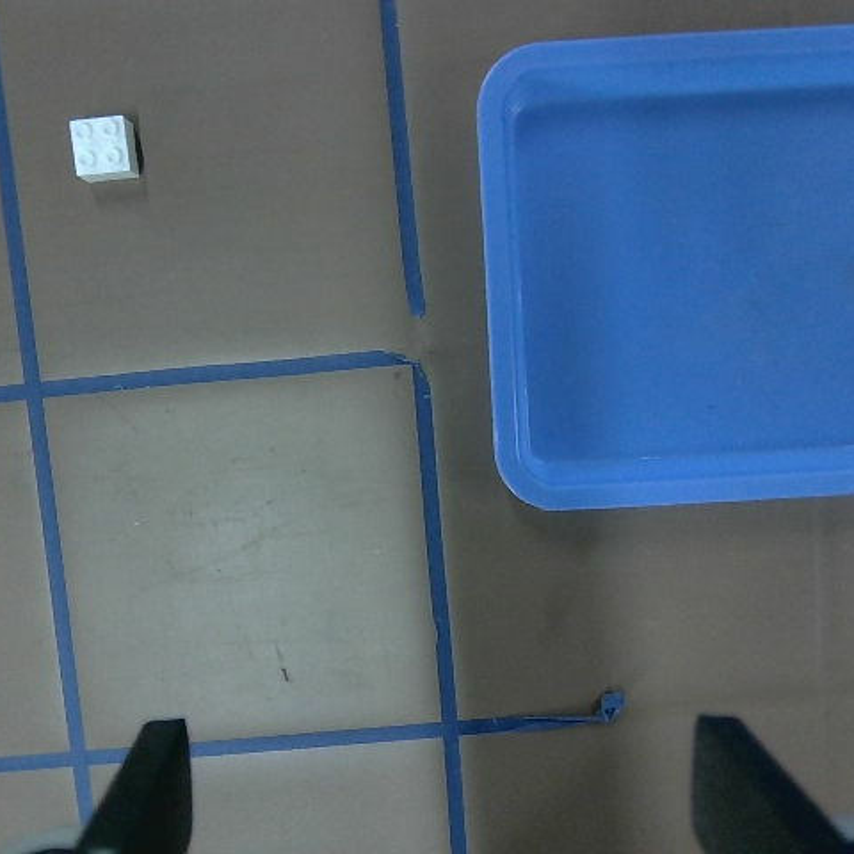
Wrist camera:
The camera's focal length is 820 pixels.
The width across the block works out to 3.5 centimetres.
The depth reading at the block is 47.9 centimetres.
